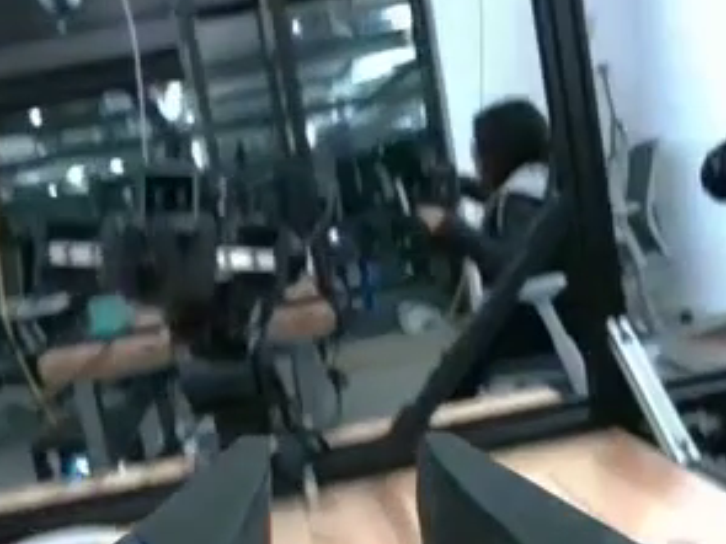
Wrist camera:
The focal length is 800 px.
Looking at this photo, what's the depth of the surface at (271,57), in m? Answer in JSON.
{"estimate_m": 4.404}

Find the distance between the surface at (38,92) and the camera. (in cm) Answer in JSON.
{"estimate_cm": 432.0}

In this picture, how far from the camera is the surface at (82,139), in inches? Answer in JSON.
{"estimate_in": 172.2}

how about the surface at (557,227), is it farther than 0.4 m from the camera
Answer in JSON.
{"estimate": true}

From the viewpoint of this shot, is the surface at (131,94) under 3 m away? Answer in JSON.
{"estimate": false}

